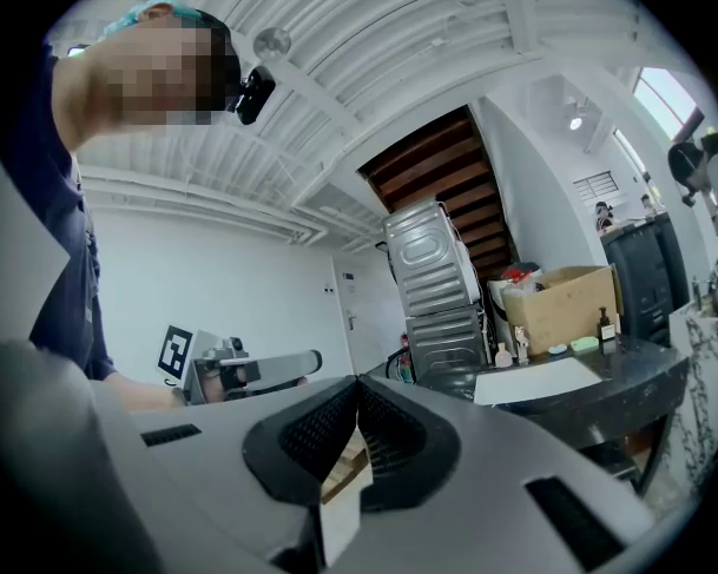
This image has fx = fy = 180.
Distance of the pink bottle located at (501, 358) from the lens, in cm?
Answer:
64.1 centimeters or so.
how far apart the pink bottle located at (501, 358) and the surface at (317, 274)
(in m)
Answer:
Approximately 2.421 meters.
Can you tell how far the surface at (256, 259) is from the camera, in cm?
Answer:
I'd estimate 197.2 centimeters.
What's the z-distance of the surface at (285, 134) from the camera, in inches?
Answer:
48.1 inches or so.
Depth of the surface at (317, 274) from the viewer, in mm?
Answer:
Estimated at 2638 millimeters.
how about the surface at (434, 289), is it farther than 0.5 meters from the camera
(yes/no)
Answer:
yes
